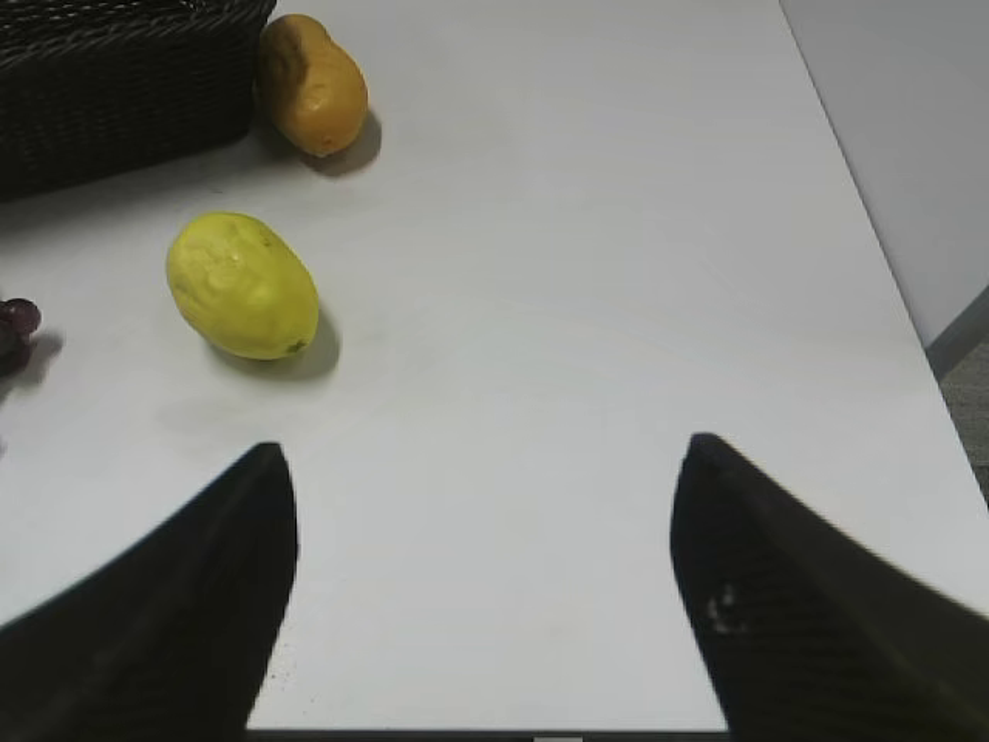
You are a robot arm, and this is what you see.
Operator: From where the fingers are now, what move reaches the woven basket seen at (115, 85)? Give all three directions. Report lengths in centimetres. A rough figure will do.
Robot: left 21, up 2, forward 38
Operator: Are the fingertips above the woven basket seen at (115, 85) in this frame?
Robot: no
